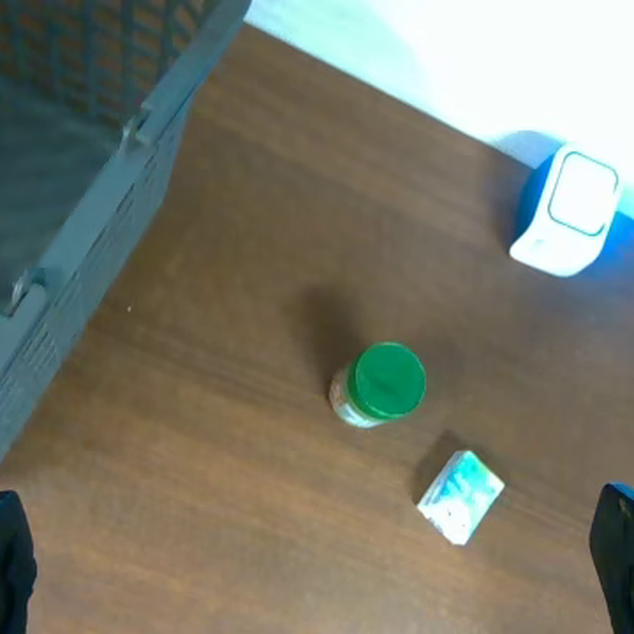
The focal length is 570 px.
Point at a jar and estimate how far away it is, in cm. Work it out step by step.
Location: (377, 388)
Edges: (342, 418), (418, 357)
Apparent size = √((418 - 342)² + (418 - 357)²) = 97 px
Actual size ≈ 9.3 cm
Distance from the camera = focal length · actual size / apparent size = 570 · 9.3 / 97 = 54.6 cm
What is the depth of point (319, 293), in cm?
60.3
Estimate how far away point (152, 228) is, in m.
0.58
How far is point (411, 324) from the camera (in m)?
0.62
